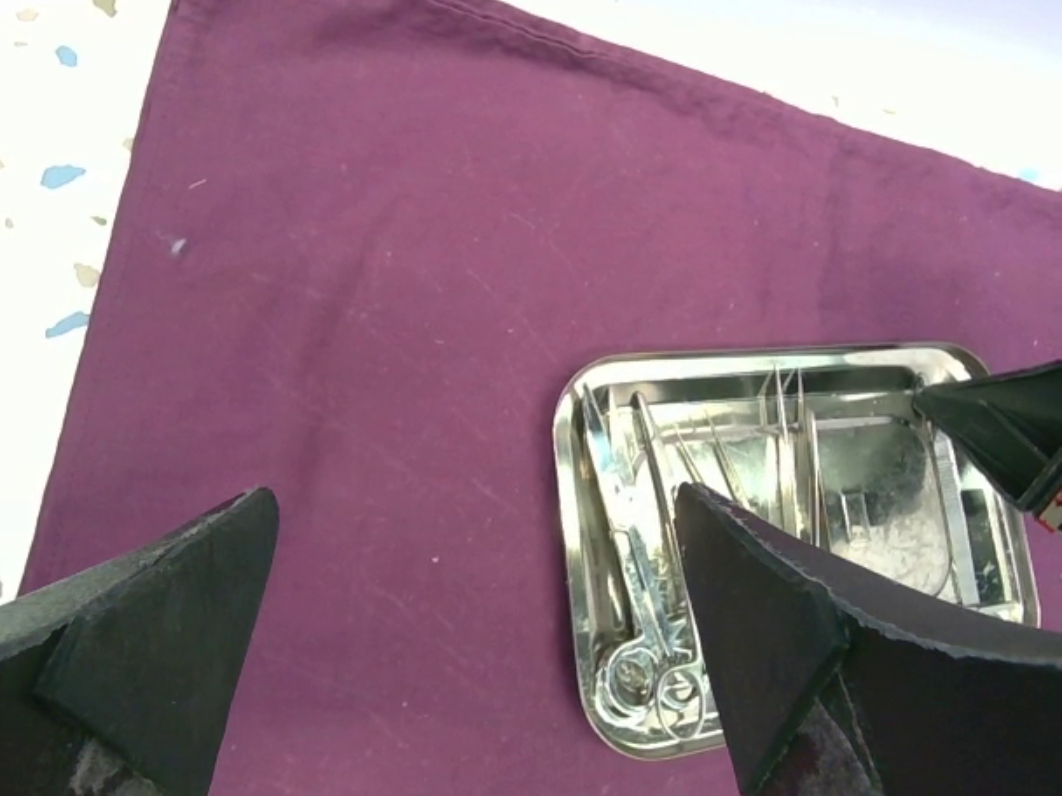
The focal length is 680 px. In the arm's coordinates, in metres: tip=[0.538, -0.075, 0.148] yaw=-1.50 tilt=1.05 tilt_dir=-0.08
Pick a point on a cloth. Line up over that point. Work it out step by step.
Cloth: pixel (411, 198)
Spot straight below the gripper: (408, 501)
Error right in the image ~ -0.003 m
Error up in the image ~ 0.126 m
Image right, in the arm's axes = (cos(yaw), sin(yaw)) = (cos(-1.50), sin(-1.50)) = (0.071, -0.997)
Image up, in the arm's axes = (-sin(yaw), cos(yaw)) = (0.997, 0.071)
Move = error right * image right + error up * image up = -0.003 * (0.071, -0.997) + 0.126 * (0.997, 0.071) = (0.125, 0.012) m
Target = tip + move = (0.538, -0.075) + (0.125, 0.012) = (0.663, -0.063) m
Distance to move = sqrt(0.125**2 + 0.012**2) = 0.126 m
Lined up before the move (within 0.02 m)? 0.126 >= 0.02, so no
